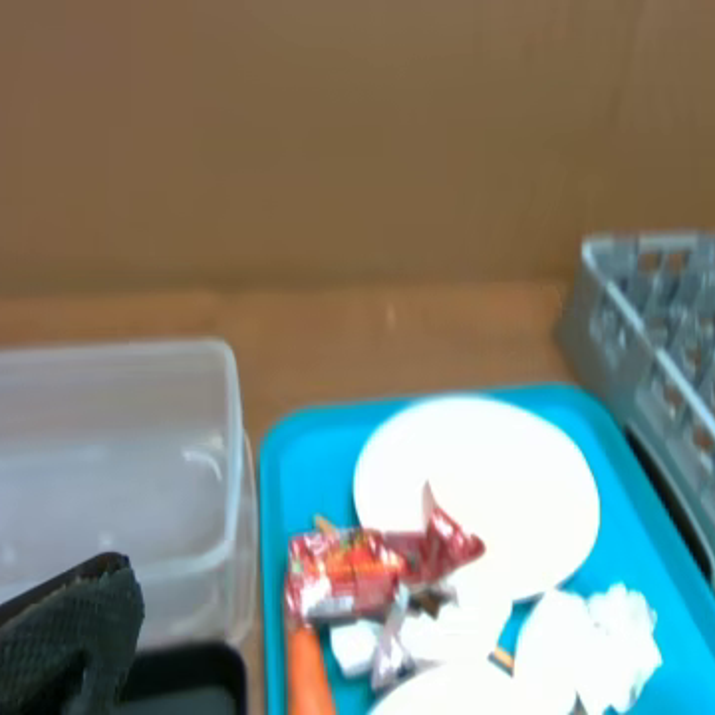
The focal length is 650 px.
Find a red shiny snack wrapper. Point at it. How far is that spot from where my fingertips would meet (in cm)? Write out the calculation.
Where the fingertips would meet: pixel (442, 588), depth ≈ 9.5 cm
Red shiny snack wrapper: pixel (352, 565), depth ≈ 42.8 cm
Ahead = object depth − fingertip depth = 42.8 − 9.5 = 33.3 cm
Right of the fingertips ≈ -6.3 cm
Down from the fingertips ≈ 10.3 cm
Distance = √(ahead² + right² + down²) = √(33.3² + (-6.3)² + 10.3²) = 35.4 cm
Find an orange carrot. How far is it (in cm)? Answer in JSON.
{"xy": [308, 674], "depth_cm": 37.4}
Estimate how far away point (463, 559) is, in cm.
39.1
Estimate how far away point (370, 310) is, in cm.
67.9
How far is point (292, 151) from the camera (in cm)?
60.5
